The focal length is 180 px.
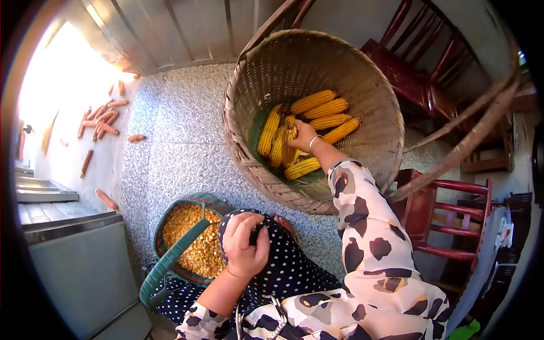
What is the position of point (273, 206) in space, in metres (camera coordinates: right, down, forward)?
(-0.034, 0.168, 0.705)

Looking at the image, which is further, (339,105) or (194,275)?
(339,105)

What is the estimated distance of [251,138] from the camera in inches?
26.66

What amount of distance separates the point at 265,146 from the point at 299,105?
0.718 ft

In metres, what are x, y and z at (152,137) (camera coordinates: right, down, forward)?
(-0.603, -0.127, 0.644)

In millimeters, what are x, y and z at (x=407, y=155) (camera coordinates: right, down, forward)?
(787, -58, 885)

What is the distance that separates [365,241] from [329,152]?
22.8 centimetres

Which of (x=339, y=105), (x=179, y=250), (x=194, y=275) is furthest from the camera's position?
(x=339, y=105)

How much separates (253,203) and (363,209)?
52.7 cm

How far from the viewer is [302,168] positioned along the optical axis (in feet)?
2.156

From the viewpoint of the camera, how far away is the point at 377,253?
17.1cm

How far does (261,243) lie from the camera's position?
25.8 centimetres

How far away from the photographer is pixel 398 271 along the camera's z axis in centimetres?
13.5

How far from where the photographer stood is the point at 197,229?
29.5 centimetres

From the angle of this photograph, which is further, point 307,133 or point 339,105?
point 339,105

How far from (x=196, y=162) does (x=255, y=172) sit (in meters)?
0.471

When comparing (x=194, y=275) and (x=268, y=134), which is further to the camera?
(x=268, y=134)

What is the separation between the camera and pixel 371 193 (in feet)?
0.805

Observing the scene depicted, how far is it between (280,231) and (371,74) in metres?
0.525

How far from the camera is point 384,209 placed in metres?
0.215

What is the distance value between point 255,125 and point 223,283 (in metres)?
0.573

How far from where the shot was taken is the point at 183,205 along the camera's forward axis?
482 millimetres

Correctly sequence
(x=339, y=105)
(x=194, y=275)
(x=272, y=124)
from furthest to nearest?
(x=272, y=124) > (x=339, y=105) > (x=194, y=275)
